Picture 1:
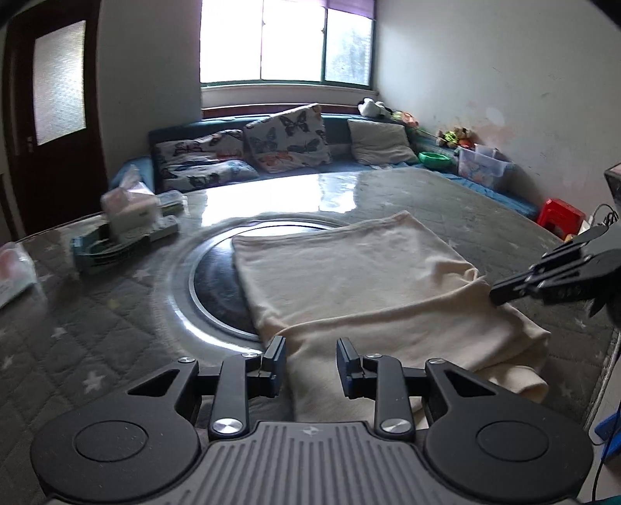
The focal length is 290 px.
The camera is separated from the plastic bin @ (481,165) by 182 cm.
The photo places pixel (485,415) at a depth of 6 cm.
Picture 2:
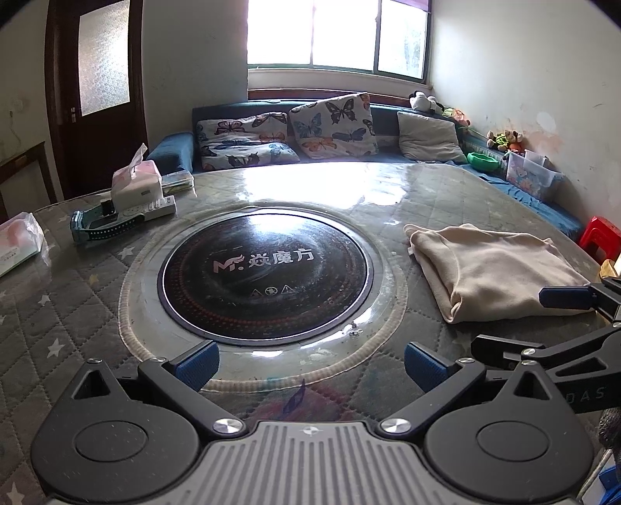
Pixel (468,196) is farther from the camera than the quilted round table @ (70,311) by 30 cm.
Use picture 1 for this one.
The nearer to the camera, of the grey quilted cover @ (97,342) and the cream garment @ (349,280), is the grey quilted cover.
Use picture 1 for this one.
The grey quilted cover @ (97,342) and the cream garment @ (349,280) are 28 cm apart.
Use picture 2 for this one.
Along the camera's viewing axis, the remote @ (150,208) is 38 cm out.
